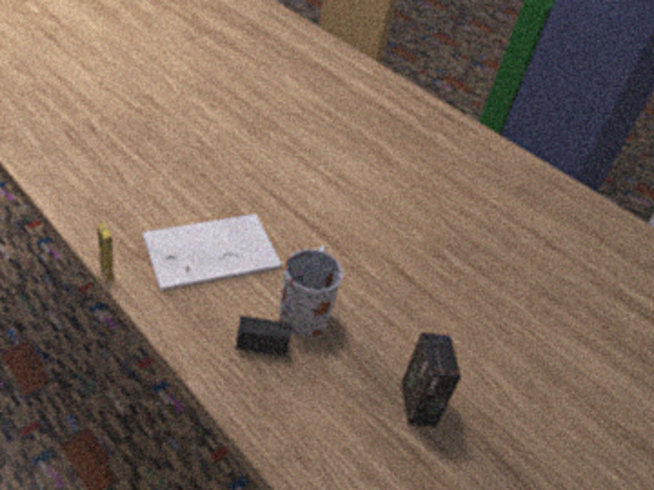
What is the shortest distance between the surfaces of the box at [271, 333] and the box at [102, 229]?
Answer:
19.5 centimetres
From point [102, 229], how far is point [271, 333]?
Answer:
26.5 centimetres
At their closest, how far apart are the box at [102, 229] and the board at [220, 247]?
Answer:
5.7 centimetres
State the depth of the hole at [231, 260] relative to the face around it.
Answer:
0.3 centimetres
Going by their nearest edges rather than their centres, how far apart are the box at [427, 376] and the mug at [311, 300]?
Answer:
12.1 centimetres
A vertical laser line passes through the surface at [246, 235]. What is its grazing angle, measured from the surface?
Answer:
90°
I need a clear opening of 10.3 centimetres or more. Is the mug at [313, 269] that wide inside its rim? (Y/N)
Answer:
N
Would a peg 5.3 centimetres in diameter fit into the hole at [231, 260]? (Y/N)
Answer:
N
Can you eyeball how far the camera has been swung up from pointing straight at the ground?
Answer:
47°
